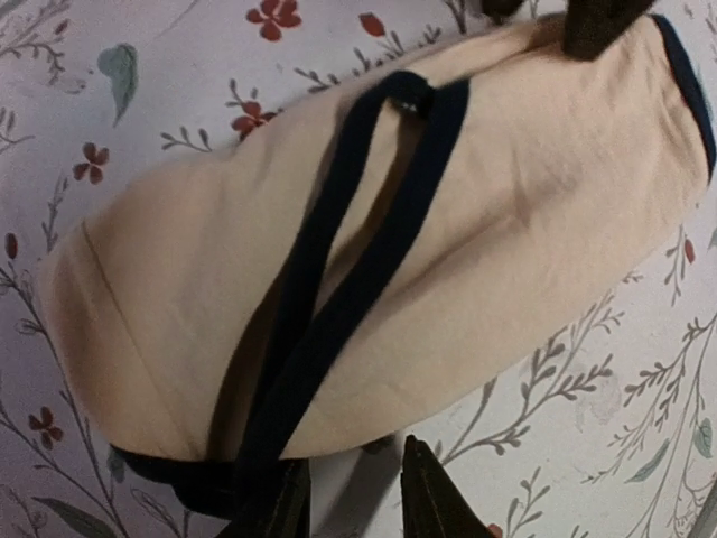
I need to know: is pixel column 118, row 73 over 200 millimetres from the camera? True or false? False
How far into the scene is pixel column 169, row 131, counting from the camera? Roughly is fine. 92 millimetres
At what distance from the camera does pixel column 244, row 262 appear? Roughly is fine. 88 millimetres
